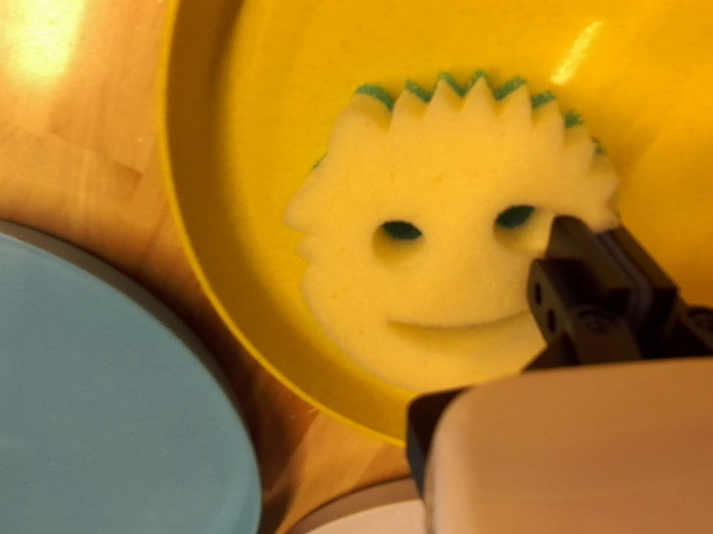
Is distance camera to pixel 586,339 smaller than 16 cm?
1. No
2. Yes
2.
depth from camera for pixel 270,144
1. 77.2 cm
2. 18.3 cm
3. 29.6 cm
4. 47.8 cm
2.
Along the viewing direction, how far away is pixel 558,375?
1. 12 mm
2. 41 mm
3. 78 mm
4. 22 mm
3.
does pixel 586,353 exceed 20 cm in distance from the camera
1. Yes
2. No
2.
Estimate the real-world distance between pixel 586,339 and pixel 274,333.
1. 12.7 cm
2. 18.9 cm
1.
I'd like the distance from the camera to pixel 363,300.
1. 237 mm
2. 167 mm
2.
